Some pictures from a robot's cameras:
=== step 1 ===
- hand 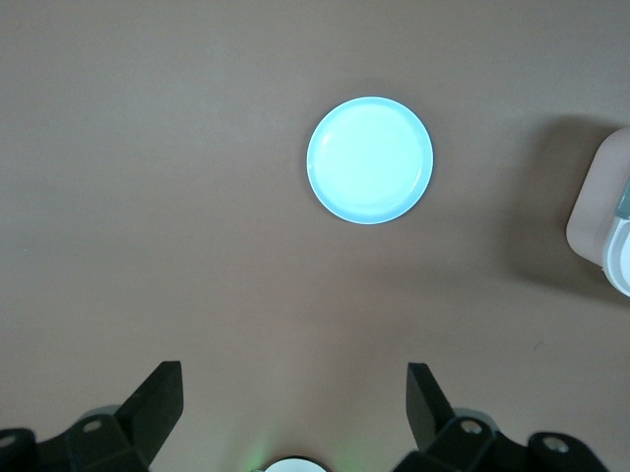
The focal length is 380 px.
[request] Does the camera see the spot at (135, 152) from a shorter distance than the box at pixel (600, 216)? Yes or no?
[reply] no
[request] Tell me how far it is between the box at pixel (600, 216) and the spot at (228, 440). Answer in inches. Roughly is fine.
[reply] around 28 inches
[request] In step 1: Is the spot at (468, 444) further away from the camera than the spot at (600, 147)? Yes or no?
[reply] no
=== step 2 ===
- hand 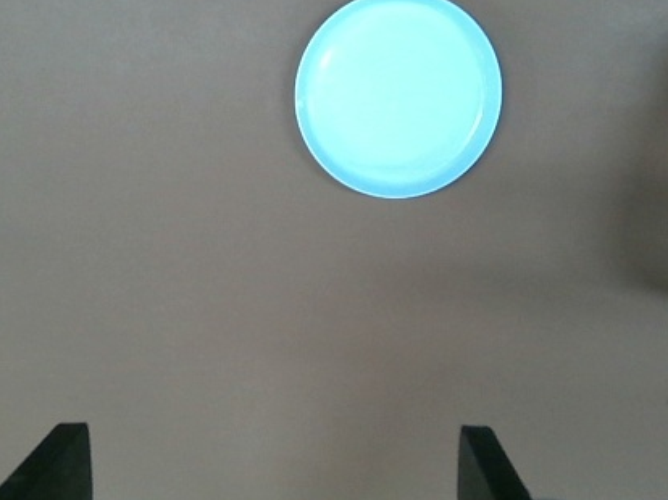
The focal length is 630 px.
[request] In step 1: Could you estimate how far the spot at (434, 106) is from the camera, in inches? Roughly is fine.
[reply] around 22 inches
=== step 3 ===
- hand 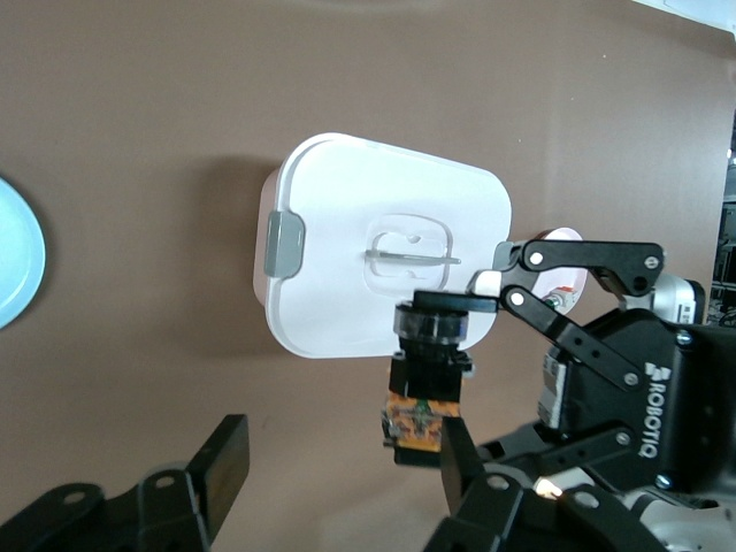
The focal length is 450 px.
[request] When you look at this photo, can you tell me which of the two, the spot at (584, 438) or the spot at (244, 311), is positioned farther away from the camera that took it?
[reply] the spot at (244, 311)
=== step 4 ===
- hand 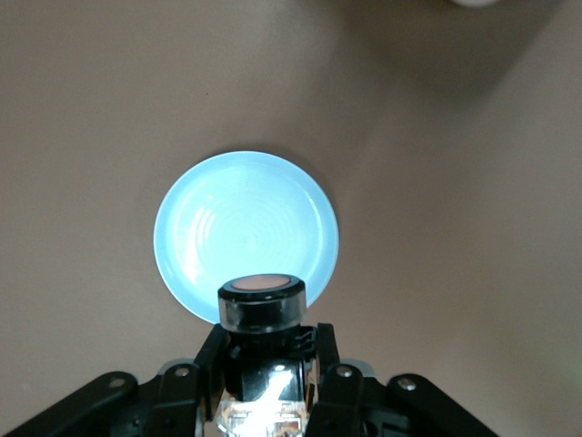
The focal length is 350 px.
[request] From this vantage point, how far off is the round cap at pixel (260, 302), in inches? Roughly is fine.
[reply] around 5 inches
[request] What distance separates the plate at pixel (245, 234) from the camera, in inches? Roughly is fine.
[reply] around 15 inches
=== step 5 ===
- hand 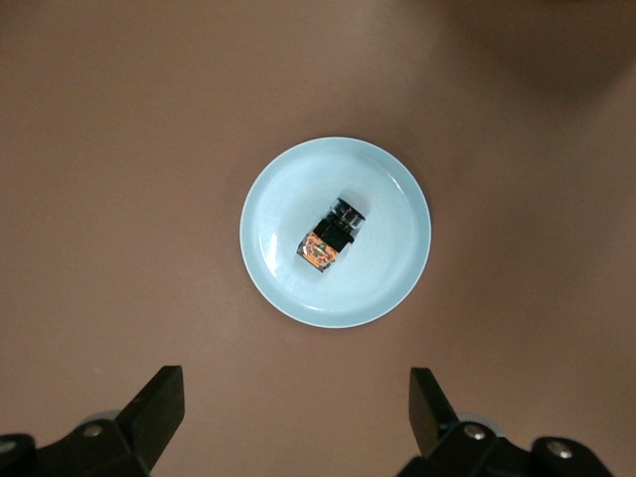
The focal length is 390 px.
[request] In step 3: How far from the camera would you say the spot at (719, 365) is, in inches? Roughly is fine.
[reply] around 6 inches
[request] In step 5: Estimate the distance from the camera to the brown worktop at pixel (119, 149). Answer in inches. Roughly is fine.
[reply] around 15 inches
